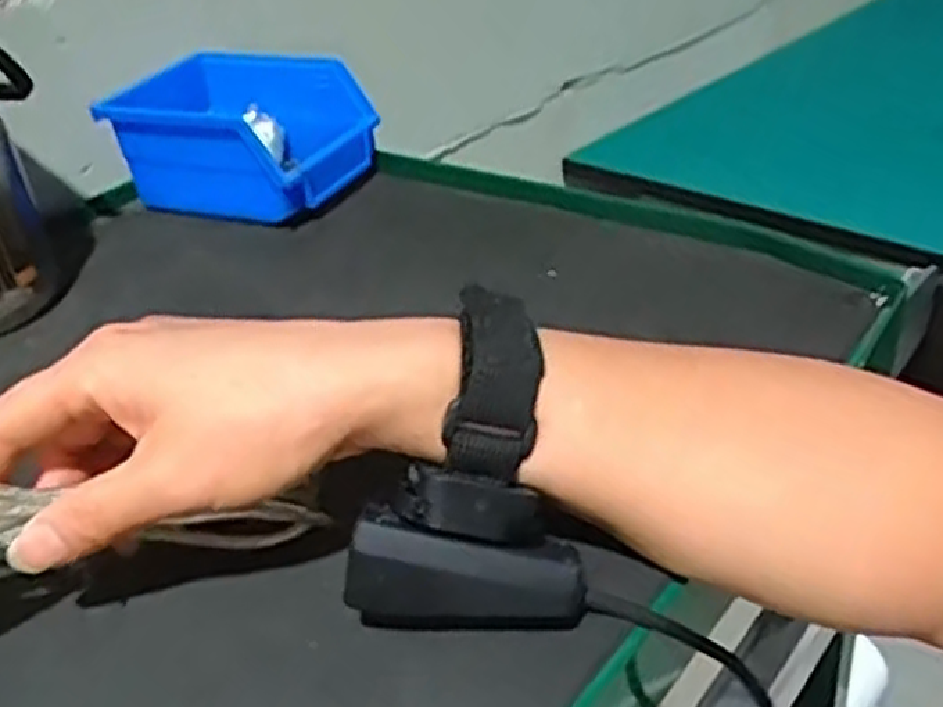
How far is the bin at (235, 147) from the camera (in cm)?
63.6
